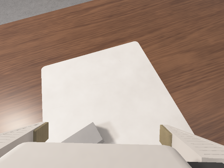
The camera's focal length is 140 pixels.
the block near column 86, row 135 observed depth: 24.5 centimetres
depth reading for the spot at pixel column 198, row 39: 38.5 centimetres
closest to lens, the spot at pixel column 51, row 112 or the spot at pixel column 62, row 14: The spot at pixel column 51, row 112
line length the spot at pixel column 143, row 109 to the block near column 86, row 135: 13.0 centimetres
